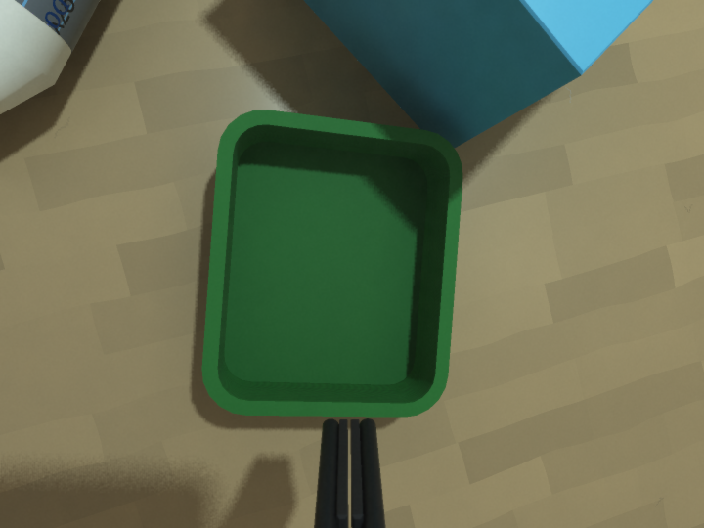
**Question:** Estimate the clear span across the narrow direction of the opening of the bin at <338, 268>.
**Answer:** 6.7 centimeters.

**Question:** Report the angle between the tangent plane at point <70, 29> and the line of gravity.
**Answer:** 2°.

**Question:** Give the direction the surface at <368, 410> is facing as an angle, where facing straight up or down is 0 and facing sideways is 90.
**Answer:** 0°.

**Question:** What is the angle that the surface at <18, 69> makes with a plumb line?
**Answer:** 16°.

